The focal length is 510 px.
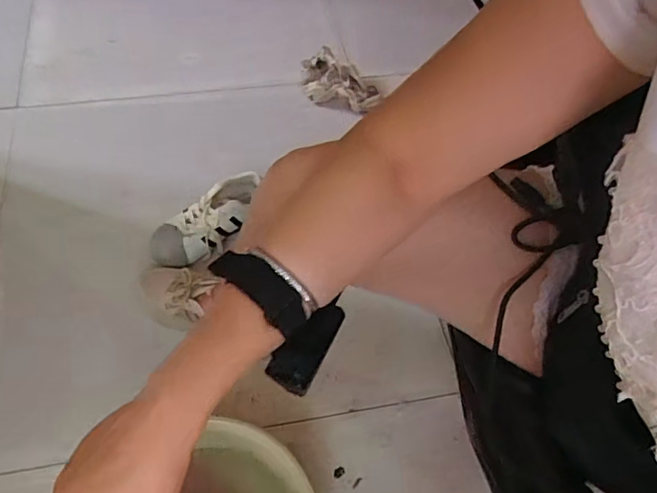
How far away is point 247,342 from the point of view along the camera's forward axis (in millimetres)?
320

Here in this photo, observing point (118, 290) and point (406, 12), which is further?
point (406, 12)

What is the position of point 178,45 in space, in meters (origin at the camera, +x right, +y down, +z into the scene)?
(-0.378, -0.505, 1.260)

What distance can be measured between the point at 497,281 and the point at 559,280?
0.05m

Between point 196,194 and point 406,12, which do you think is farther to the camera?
point 406,12

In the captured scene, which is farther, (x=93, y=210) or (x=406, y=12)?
(x=406, y=12)

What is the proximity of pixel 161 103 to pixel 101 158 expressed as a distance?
202 mm

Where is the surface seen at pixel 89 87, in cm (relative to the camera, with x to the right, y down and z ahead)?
(-55.0, -36.5, 114.6)

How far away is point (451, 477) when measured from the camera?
77.7 cm

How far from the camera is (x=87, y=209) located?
0.96m

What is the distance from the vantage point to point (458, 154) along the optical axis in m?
0.33

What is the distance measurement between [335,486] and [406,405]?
17.1 cm

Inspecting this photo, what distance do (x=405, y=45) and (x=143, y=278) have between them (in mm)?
1113

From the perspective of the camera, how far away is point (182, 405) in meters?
0.31

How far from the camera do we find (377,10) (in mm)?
1489

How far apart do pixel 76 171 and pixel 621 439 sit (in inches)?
39.21

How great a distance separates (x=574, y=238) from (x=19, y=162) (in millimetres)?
1005

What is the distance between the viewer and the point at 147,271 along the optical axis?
0.88m

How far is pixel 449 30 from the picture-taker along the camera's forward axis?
161.7 centimetres

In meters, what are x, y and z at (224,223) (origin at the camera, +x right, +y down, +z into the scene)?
(-0.188, -0.041, 0.906)

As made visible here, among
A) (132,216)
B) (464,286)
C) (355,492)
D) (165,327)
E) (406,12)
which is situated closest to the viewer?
(464,286)

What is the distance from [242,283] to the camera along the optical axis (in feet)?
1.09

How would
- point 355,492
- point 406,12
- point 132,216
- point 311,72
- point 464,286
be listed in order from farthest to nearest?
1. point 406,12
2. point 311,72
3. point 132,216
4. point 355,492
5. point 464,286
